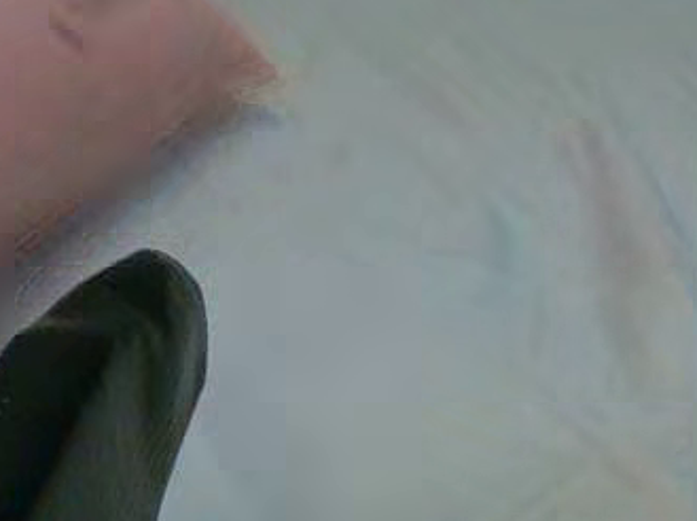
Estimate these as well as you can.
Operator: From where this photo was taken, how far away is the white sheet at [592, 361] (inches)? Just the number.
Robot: 13.4
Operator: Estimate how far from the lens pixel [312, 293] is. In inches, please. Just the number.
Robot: 14.8
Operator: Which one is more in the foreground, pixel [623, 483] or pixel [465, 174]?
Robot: pixel [623, 483]
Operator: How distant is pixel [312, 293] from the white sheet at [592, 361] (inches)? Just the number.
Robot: 4.8
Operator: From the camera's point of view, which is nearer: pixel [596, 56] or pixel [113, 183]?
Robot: pixel [113, 183]
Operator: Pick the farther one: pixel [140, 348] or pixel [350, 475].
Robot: pixel [350, 475]
